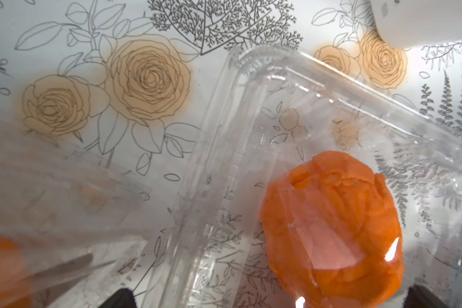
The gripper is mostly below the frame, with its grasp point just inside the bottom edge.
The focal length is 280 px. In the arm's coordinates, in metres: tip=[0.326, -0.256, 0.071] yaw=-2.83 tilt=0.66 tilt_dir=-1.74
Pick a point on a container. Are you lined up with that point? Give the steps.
Container: pixel (289, 110)
Where the gripper would land, going straight down: (232, 255)
Gap right in the picture: about 0.032 m
Gap up in the picture: about 0.074 m
Picture right, in the arm's axes = (cos(yaw), sin(yaw)) = (cos(-2.83), sin(-2.83)) = (-0.952, -0.307)
Picture up, in the arm's axes = (-sin(yaw), cos(yaw)) = (0.307, -0.952)
Move = gap right * picture right + gap up * picture up = 0.032 * (-0.952, -0.307) + 0.074 * (0.307, -0.952) = (-0.008, -0.080) m
Goal = tip + move = (0.326, -0.256) + (-0.008, -0.080) = (0.318, -0.336) m
Distance to move = sqrt((-0.008)^2 + (-0.080)^2) = 0.080 m
Lined up (within 0.02 m)? 0.080 >= 0.02, so no
